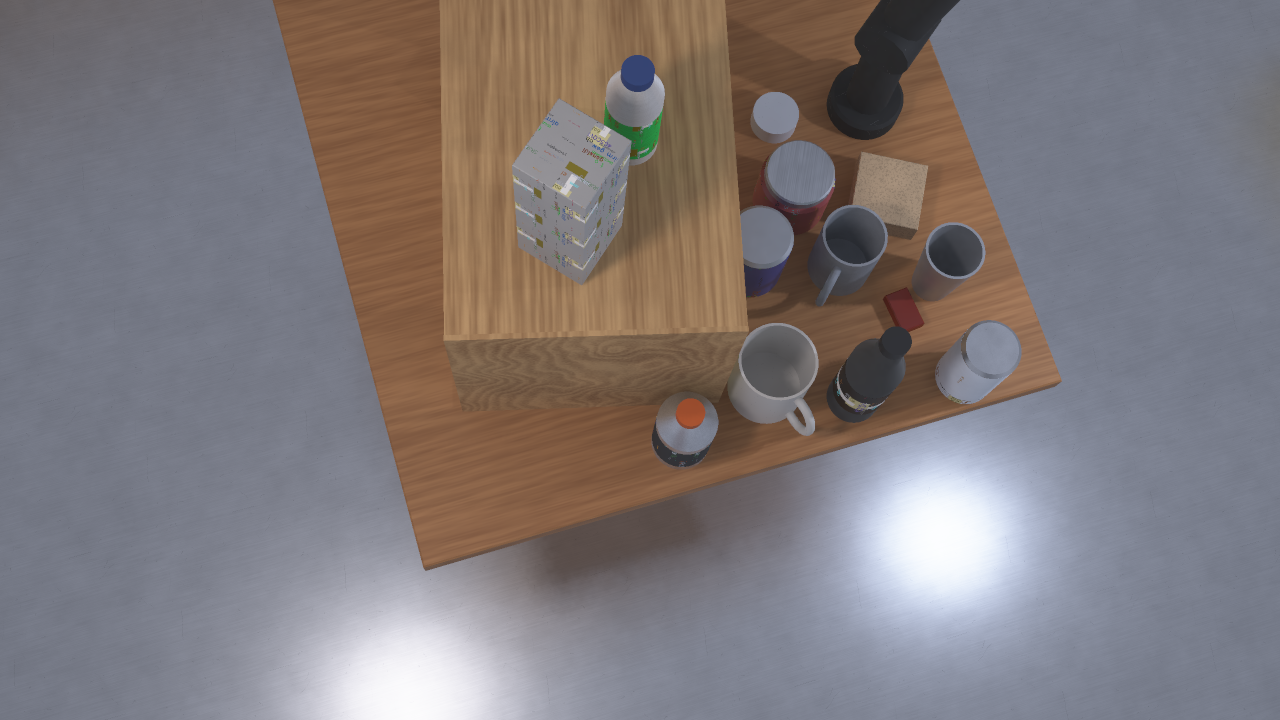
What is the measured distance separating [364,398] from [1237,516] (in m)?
1.385

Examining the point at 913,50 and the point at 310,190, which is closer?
the point at 913,50

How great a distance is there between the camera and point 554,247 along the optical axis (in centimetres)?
134.9

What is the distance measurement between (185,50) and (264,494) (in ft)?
2.509

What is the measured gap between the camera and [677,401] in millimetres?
1558

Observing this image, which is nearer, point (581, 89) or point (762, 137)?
point (581, 89)

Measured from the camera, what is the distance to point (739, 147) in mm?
1761

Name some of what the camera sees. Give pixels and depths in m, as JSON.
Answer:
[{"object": "jar", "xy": [796, 183], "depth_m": 1.649}, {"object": "box", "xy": [570, 190], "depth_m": 1.216}]

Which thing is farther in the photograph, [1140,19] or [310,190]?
[1140,19]

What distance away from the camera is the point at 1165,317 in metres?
2.404

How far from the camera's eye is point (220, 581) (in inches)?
87.02

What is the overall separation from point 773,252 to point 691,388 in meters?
0.174

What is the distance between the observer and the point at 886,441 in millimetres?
2323

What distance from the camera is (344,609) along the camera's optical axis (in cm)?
220.9

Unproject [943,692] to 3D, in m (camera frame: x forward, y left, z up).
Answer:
(2.223, -0.458, -0.502)

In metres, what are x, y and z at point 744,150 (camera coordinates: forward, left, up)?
(1.761, -0.125, 0.251)

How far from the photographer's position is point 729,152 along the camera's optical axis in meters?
1.451

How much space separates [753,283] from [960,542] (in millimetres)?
818
